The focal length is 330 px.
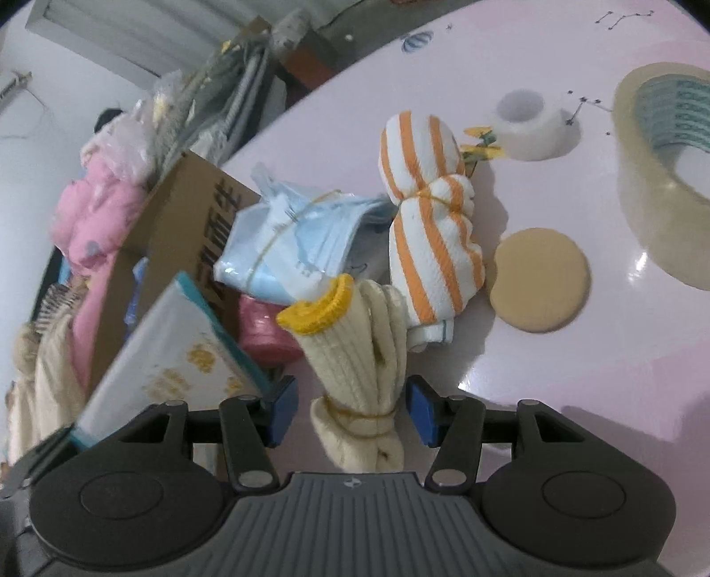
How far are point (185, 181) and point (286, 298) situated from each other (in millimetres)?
153

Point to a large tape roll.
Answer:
(657,178)

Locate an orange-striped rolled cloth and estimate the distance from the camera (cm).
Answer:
(431, 222), 14.5 cm

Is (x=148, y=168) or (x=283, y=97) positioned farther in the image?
(x=283, y=97)

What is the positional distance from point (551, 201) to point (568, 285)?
0.049 metres

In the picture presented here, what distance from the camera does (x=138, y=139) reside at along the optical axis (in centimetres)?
60.0

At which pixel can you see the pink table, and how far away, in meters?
[577,364], 0.120 meters

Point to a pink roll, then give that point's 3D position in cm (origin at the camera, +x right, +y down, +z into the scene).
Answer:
[262, 333], at (-5.7, 1.9, 20.4)

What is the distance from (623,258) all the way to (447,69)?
215 millimetres

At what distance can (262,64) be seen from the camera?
2.417 feet

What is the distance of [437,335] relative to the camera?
0.141 m

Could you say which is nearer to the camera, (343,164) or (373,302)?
(373,302)

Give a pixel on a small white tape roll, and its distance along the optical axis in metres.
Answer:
[528,124], 0.142 metres

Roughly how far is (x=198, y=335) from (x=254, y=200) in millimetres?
181

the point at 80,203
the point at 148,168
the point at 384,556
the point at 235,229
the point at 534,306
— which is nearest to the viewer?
the point at 384,556

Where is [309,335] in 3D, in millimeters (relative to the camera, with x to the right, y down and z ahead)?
(-16, 12, 126)

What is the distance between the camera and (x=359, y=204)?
0.602 feet

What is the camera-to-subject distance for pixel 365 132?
0.266m

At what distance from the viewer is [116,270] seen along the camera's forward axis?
350mm

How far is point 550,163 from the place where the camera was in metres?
0.150

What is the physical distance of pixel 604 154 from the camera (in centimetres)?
12.9

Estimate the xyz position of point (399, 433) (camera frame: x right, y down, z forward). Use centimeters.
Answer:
(2.4, 6.8, 16.4)
